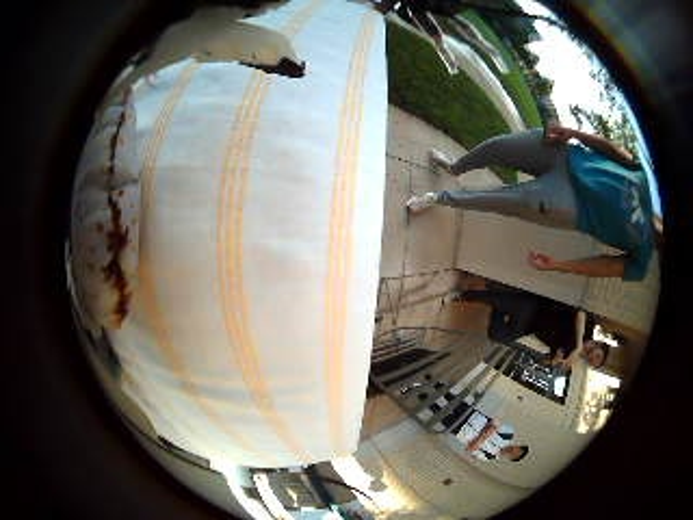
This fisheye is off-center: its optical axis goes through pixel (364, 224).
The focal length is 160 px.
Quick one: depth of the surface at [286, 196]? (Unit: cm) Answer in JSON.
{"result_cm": 7.9}

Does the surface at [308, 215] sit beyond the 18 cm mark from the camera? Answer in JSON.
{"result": false}

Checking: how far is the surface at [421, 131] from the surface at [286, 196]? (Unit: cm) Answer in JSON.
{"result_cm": 139.1}

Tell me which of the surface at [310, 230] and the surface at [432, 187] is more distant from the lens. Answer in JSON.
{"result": "surface at [432, 187]"}

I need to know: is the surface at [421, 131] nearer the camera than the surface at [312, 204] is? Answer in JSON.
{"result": false}

